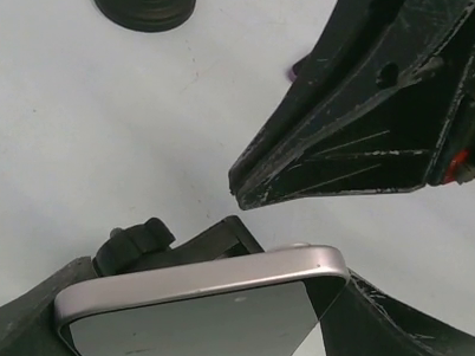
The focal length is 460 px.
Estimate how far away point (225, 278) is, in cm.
10.6
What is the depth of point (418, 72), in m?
0.145
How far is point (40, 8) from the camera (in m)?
0.472
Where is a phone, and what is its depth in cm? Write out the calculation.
Position in the image: (170, 335)
Edges: (74, 350), (326, 310)
Apparent size = sqrt((326 - 74)**2 + (350 - 310)**2) = 255 px
Actual size ~ 7.0 cm
Distance from the camera = focal length * actual size / apparent size = 460 * 7.0 / 255 = 12.6 cm
